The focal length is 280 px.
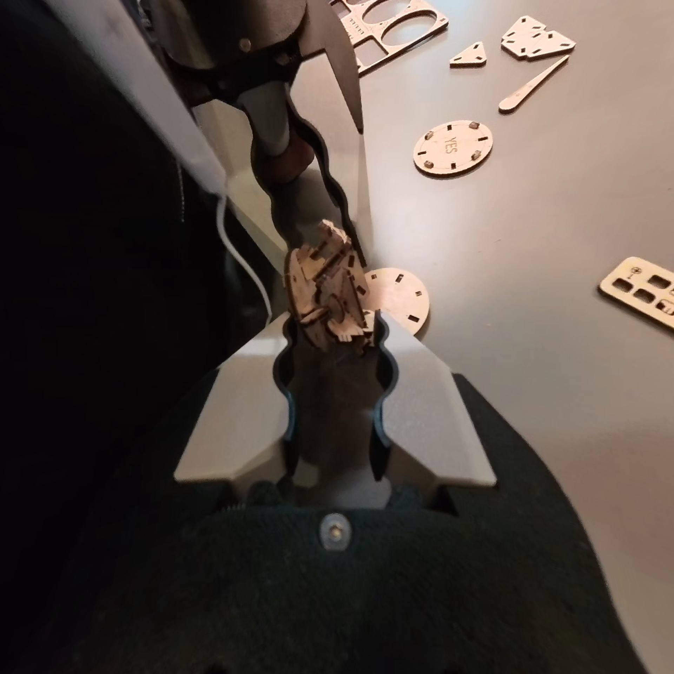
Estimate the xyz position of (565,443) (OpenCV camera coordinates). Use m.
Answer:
(0.099, 0.046, 0.123)

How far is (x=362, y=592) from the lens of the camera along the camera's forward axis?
0.043 metres

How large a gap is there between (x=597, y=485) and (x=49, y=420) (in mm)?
194

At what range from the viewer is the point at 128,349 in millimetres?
102

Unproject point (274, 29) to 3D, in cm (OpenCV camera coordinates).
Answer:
(-2.9, -14.3, 13.2)

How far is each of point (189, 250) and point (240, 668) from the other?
0.181 meters

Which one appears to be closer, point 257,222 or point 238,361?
point 238,361

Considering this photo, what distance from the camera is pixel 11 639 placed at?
83mm

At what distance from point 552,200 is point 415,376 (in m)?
0.159

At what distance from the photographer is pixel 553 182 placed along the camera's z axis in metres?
0.172

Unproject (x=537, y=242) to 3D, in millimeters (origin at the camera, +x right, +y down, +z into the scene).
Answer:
(114, -54, 161)

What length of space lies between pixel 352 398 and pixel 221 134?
0.151 meters

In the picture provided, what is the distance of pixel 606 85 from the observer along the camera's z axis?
0.612ft

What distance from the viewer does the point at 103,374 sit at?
94 millimetres

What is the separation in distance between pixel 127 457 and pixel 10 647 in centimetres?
8.3

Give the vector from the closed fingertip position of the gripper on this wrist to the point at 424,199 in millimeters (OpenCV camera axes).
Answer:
(61, -82, 44)

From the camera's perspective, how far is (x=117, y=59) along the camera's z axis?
0.062 meters

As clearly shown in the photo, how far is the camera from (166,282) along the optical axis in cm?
12.3

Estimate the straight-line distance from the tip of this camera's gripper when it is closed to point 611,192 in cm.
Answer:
16.8

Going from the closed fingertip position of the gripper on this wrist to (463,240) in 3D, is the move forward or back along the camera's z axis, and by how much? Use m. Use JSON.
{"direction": "forward", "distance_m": 0.023}

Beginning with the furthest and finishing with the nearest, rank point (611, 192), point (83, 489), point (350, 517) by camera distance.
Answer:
point (611, 192) → point (83, 489) → point (350, 517)

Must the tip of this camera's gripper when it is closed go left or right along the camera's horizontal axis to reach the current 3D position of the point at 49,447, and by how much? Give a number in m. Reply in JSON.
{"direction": "left", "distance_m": 0.080}

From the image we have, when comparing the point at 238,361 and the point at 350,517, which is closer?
the point at 350,517

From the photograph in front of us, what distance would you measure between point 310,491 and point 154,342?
0.104 metres

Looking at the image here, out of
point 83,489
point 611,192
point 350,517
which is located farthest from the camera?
point 611,192

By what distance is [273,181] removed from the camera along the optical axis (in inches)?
8.61
